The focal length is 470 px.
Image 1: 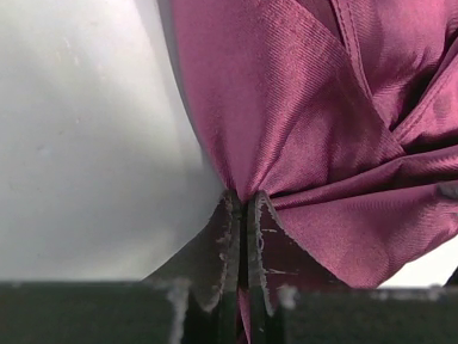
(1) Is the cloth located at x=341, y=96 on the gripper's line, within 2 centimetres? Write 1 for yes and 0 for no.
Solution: 0
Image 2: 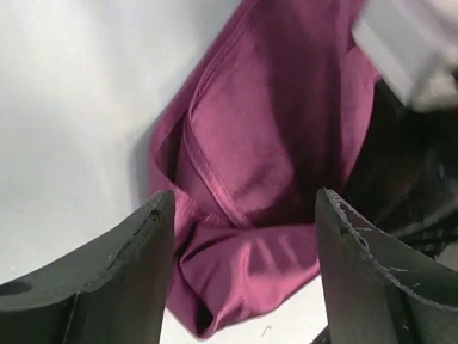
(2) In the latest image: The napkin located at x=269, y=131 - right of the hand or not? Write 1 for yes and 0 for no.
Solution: 1
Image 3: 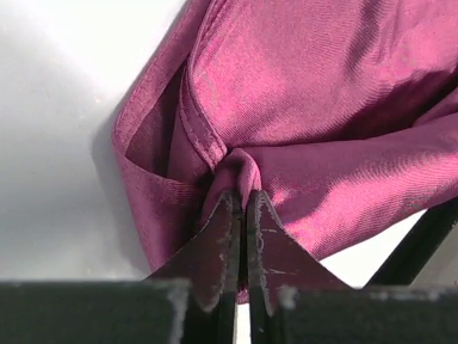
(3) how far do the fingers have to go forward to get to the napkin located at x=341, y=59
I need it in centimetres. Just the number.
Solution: 5.9
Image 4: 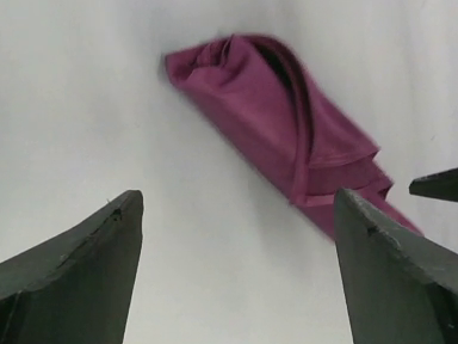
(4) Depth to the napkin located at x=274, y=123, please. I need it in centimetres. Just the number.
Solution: 27.3
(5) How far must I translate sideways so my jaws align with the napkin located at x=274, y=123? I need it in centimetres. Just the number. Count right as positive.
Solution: +2.3
